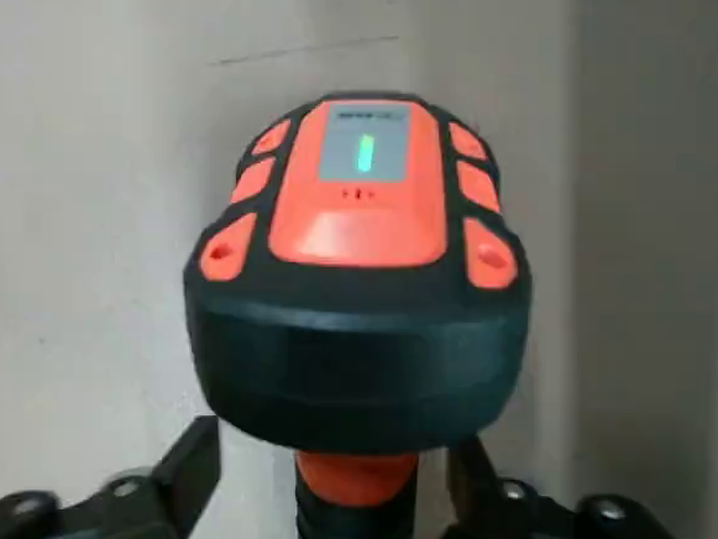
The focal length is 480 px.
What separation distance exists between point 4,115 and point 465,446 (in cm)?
18.2

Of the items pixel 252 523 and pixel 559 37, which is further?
pixel 252 523

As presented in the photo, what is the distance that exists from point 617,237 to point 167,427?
182mm

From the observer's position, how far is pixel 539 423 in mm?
179

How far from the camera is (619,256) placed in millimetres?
162

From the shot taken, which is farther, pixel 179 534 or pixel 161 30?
pixel 161 30

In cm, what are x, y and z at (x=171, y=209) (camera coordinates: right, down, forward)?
(-6.6, -2.1, 16.8)

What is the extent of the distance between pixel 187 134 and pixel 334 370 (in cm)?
11.7

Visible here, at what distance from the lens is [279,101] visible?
6.17 inches

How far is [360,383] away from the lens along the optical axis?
0.256ft

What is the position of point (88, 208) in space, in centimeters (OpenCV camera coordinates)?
(-9.6, -2.2, 16.9)

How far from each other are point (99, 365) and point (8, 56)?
0.11 meters

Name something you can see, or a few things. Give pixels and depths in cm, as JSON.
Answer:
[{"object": "barcode scanner", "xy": [360, 260], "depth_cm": 8.6}]

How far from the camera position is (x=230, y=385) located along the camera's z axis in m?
0.08

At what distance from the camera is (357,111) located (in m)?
0.13

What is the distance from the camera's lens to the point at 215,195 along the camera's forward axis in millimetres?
165

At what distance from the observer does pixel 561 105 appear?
15.2 centimetres

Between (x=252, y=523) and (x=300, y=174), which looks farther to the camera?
(x=252, y=523)
